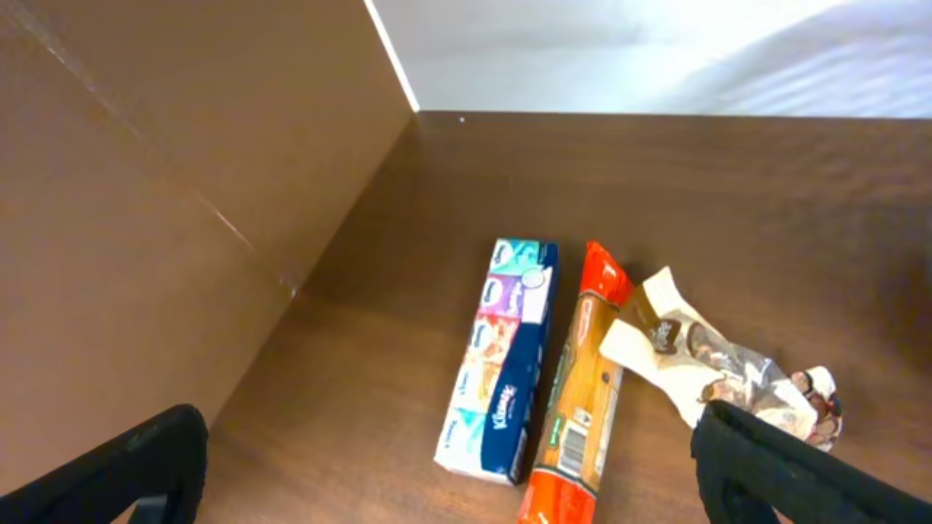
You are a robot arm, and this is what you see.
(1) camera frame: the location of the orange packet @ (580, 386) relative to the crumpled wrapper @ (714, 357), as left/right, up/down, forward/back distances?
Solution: Left: 0.124 m, then down: 0.028 m, then forward: 0.006 m.
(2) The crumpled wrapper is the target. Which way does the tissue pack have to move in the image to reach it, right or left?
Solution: Right.
